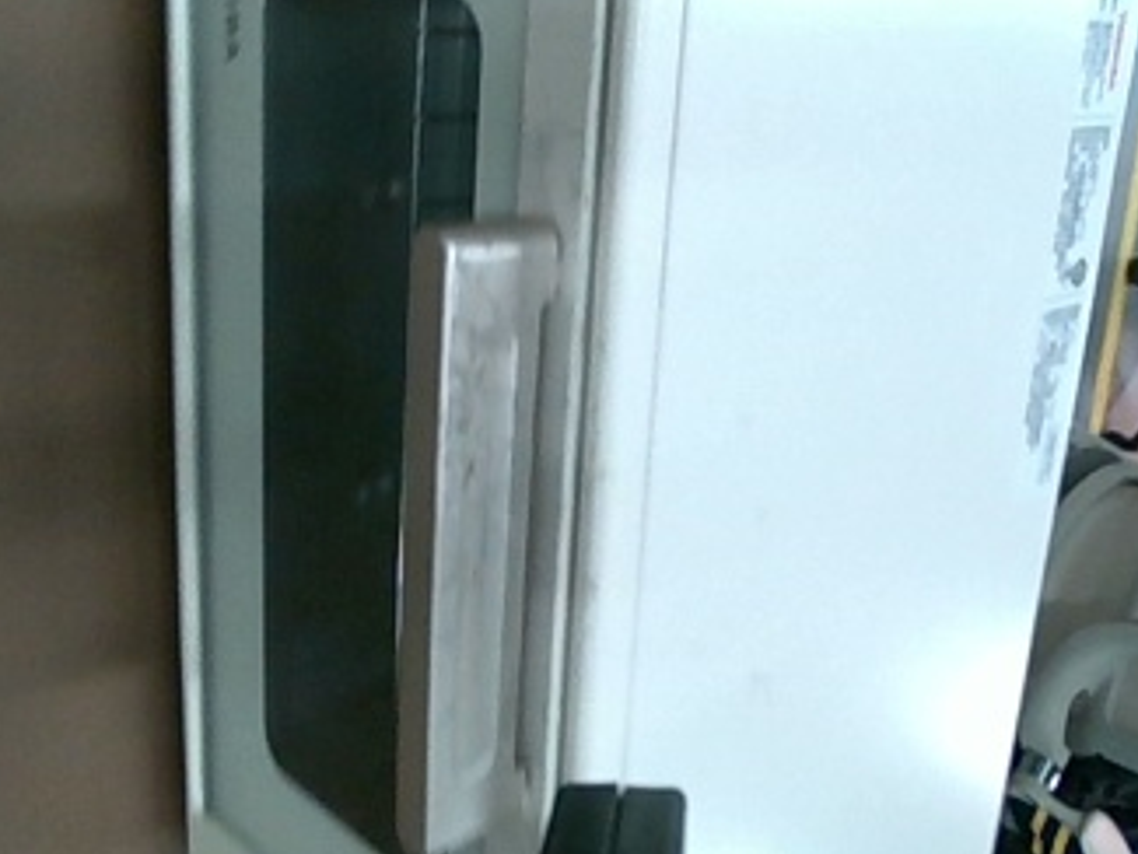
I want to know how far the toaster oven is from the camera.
30.8cm, roughly.

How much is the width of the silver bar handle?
The silver bar handle: about 2.5cm.

